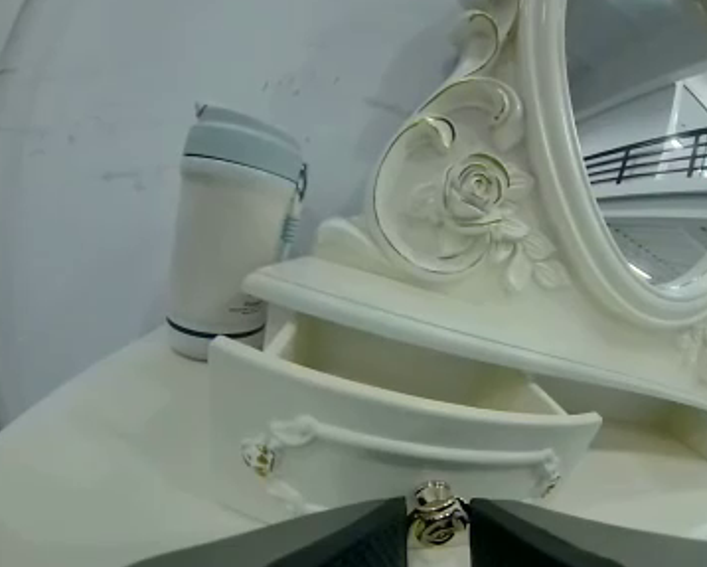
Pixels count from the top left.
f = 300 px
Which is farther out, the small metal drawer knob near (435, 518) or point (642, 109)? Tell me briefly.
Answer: That would be point (642, 109).
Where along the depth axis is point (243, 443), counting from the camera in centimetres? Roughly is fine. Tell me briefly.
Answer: 11cm, roughly.
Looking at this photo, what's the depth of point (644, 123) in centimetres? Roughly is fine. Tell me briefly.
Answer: Roughly 304cm.
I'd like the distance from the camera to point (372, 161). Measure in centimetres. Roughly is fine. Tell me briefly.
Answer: 31cm, roughly.
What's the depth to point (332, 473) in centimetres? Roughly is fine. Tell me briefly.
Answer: 10cm.
